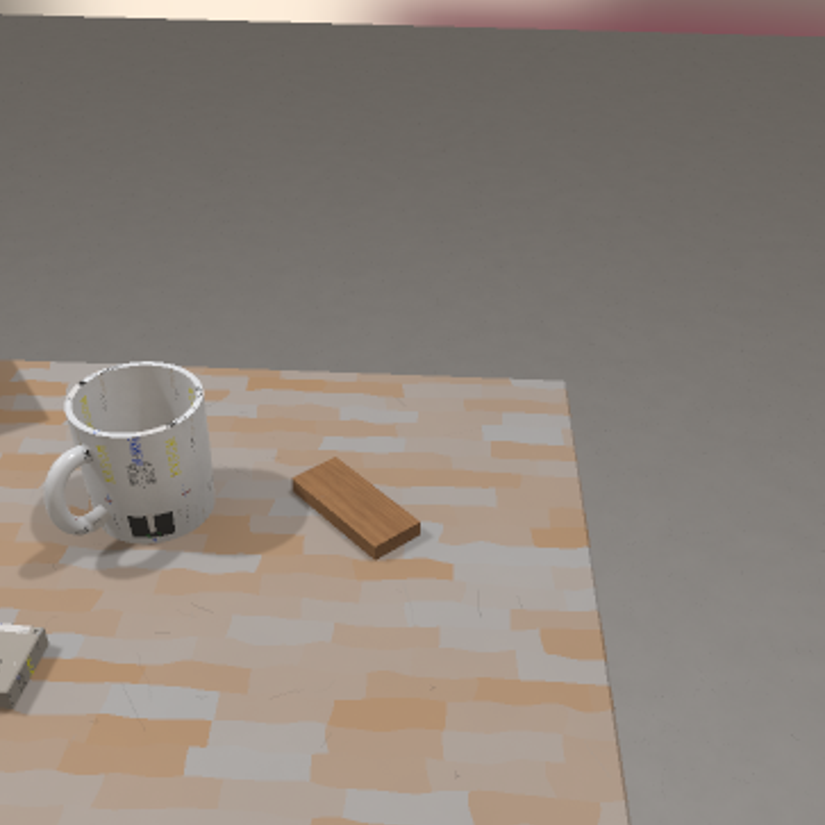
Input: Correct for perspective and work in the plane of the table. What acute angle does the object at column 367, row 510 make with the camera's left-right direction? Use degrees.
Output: 49
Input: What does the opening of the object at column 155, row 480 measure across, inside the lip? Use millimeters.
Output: 65
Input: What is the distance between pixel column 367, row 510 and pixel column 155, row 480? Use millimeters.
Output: 117
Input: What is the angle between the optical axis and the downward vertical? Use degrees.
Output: 55
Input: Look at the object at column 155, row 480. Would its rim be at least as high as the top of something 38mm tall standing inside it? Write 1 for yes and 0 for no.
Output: 1
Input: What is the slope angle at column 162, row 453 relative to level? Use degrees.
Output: 89
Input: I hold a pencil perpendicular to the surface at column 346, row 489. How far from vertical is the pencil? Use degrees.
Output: 0
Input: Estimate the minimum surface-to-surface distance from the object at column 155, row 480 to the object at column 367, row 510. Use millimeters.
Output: 45
